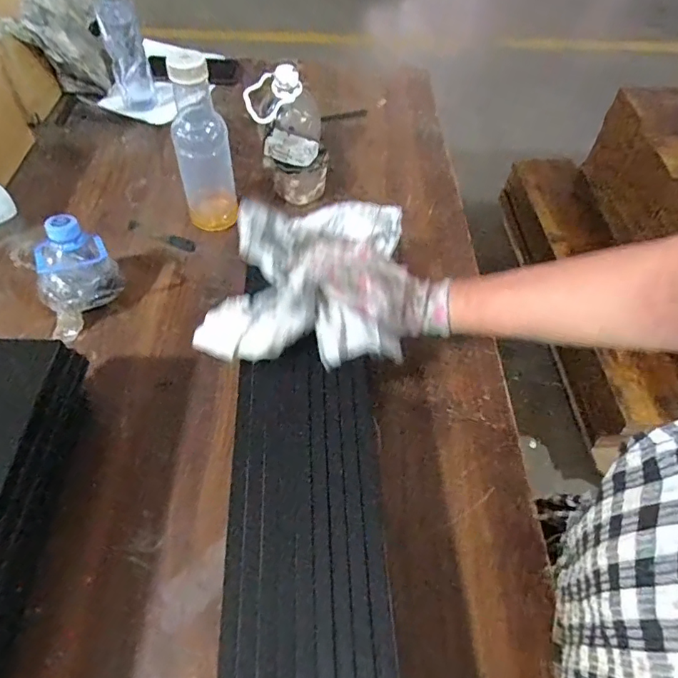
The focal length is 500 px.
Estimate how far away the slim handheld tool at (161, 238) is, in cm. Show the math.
Opposite edges: (127, 225), (195, 248)
Physical span across the view ≈ 9.4 cm
Span in the image = √((195 − 127)² + (248 − 225)²) = 72 px
Depth = focal length × physical span / span in the image = 500 × 9.4 / 72 = 65.3 cm
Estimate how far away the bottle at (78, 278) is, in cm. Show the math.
Opposite edges: (70, 214), (70, 343)
Physical span across the view ≈ 13.9 cm
Span in the image = 343 − 214 = 129 px
Depth = focal length × physical span / span in the image = 500 × 13.9 / 129 = 53.9 cm
